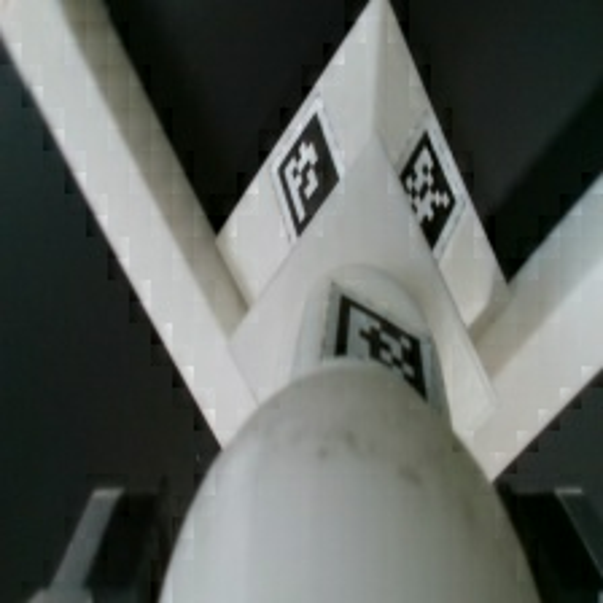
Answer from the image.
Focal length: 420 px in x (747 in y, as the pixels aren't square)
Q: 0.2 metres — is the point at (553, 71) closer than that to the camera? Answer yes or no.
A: yes
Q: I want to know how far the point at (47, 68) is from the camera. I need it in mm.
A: Roughly 148 millimetres.
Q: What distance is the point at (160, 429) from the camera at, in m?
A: Estimated at 0.210 metres.
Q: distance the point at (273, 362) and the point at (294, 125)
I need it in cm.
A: About 6.4 centimetres apart.
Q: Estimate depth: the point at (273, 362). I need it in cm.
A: Looks like 12.8 centimetres.
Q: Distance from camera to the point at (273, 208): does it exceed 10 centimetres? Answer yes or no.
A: yes
